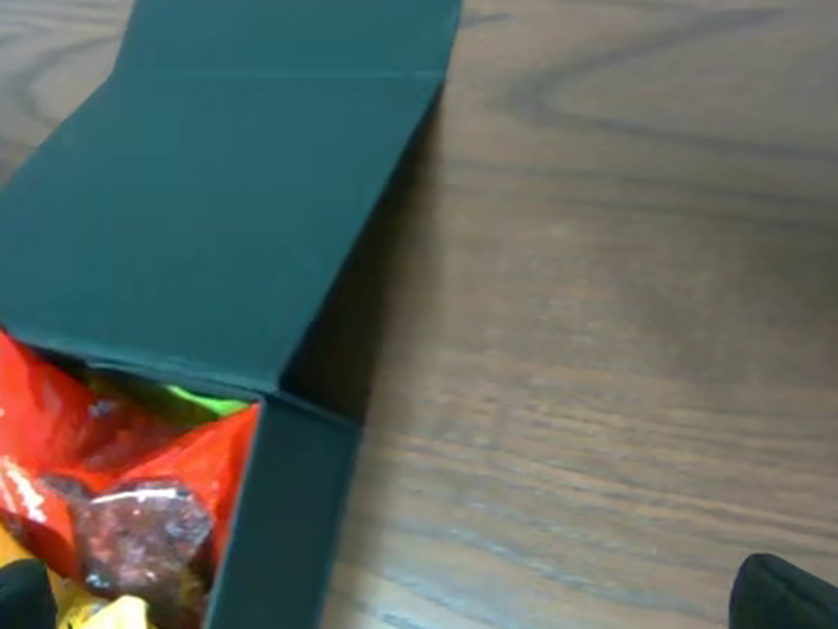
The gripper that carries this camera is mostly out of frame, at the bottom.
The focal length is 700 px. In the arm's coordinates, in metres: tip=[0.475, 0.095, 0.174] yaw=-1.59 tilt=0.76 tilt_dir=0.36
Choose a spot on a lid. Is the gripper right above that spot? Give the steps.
Lid: pixel (148, 255)
Spot straight below the gripper: (545, 573)
Error right in the picture ≈ -0.143 m
Error up in the picture ≈ 0.121 m
Picture right, in the arm's axes = (cos(yaw), sin(yaw)) = (cos(-1.59), sin(-1.59)) = (-0.019, -1.000)
Picture up, in the arm's axes = (-sin(yaw), cos(yaw)) = (1.000, -0.019)
Move = error right * picture right + error up * picture up = -0.143 * (-0.019, -1.000) + 0.121 * (1.000, -0.019) = (0.124, 0.141) m
Goal = tip + move = (0.475, 0.095) + (0.124, 0.141) = (0.599, 0.236) m
Distance to move = sqrt(0.124^2 + 0.141^2) = 0.188 m
Lined up (within 0.02 m)? 0.188 >= 0.02, so no
